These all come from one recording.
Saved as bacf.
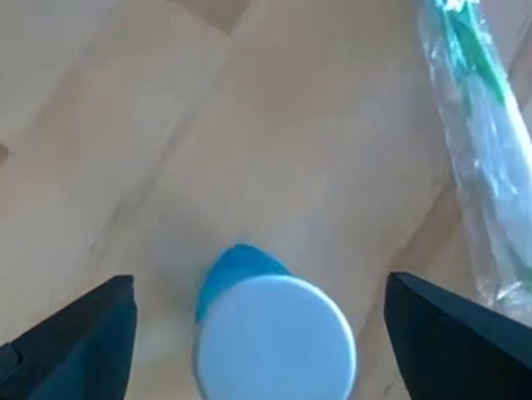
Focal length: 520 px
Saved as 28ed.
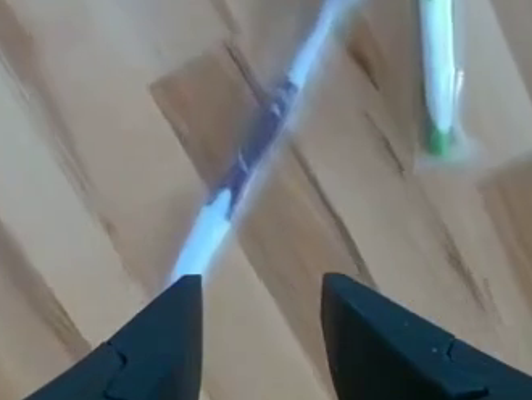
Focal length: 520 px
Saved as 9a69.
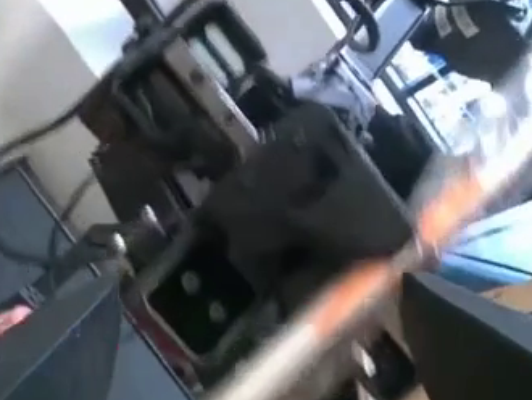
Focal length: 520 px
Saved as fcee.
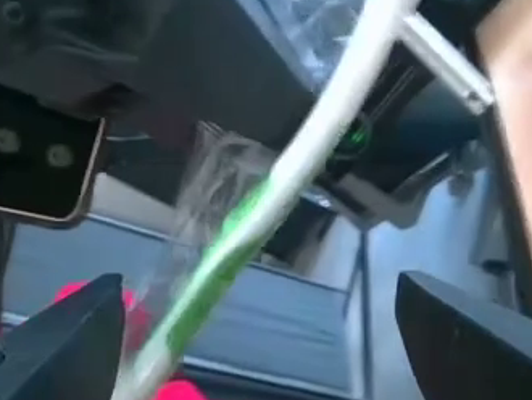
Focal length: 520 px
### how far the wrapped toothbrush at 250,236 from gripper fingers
0.024 m

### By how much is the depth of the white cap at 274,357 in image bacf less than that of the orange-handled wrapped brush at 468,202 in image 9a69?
0.066 m

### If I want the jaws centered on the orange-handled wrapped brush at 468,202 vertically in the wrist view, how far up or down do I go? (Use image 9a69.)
0.008 m up

